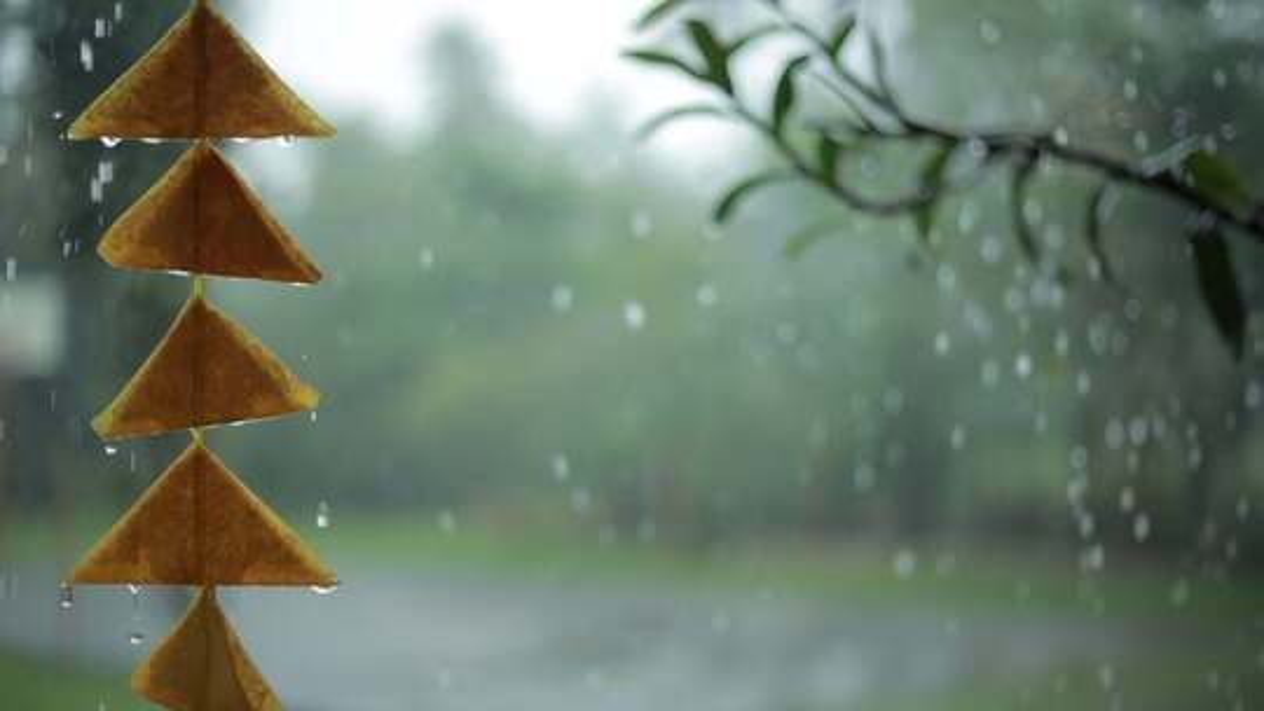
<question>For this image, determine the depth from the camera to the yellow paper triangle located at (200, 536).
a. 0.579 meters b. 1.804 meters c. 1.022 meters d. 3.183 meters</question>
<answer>a</answer>
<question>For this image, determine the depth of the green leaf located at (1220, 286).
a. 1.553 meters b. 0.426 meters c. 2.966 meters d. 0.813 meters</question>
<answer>d</answer>
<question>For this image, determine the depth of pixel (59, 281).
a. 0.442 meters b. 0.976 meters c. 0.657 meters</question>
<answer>b</answer>
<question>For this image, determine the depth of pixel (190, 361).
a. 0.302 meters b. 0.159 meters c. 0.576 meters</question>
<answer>c</answer>
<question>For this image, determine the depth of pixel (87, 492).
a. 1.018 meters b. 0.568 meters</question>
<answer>a</answer>
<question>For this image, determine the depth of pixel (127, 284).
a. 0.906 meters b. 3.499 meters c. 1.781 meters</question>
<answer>a</answer>
